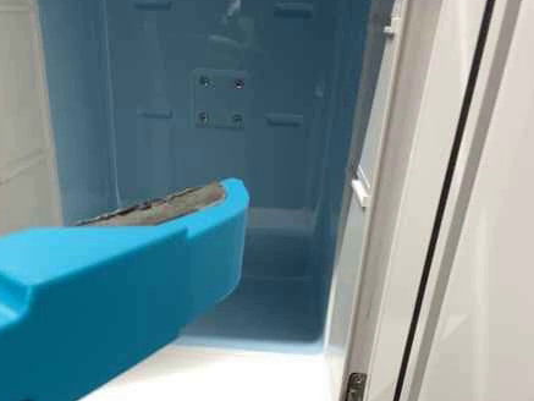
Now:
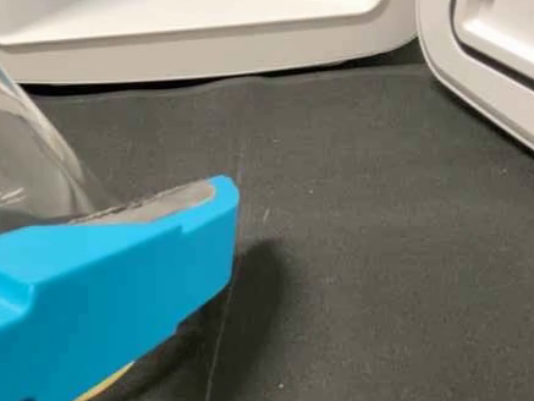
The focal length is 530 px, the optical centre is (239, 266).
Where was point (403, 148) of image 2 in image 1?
out of view
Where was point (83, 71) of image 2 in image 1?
out of view
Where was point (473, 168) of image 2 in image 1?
out of view
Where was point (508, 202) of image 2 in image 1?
out of view
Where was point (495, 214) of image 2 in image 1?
out of view
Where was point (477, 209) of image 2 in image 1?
out of view
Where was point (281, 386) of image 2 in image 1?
out of view
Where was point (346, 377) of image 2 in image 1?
out of view
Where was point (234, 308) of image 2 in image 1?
out of view
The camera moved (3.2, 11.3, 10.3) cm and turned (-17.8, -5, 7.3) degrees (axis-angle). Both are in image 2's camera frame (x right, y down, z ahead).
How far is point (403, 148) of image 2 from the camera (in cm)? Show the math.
Same point in image 1: out of view, so can't triangulate
Depth by eye ≈ 23.0 cm
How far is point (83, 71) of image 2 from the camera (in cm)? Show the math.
Same point in image 1: out of view, so can't triangulate
Depth by eye ≈ 29.6 cm
